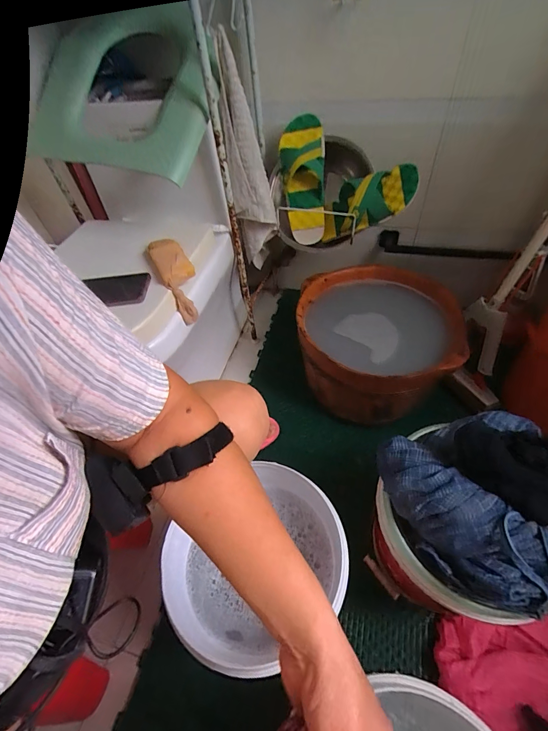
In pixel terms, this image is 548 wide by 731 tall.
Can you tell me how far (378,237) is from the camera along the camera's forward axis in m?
0.976

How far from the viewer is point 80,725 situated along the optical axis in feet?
1.833

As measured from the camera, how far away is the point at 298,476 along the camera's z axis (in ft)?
1.785

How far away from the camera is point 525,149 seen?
0.794m

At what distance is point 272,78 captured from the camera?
0.783 metres

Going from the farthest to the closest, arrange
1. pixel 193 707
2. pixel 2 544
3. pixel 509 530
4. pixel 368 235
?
pixel 368 235, pixel 193 707, pixel 509 530, pixel 2 544

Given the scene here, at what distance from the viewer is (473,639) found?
1.846ft

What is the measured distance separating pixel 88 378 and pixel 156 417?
7.2 centimetres

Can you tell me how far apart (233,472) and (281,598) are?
10.0cm

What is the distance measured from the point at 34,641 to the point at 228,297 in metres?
0.854

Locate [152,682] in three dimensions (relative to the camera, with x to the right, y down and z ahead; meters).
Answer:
(-0.214, 0.558, 0.601)

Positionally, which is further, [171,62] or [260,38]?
[260,38]

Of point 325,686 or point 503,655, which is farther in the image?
point 503,655

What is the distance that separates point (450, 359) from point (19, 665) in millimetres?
718

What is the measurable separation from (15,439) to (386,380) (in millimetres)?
601

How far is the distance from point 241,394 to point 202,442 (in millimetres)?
118

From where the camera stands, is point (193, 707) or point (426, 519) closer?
point (426, 519)

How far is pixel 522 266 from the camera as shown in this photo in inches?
28.06

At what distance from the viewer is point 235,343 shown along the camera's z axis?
42.28 inches

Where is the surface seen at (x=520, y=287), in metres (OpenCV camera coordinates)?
(0.535, -0.170, 0.739)

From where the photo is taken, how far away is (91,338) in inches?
9.03

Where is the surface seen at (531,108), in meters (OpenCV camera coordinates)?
(0.501, -0.500, 0.665)

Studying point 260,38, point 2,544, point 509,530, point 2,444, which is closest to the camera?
point 2,444
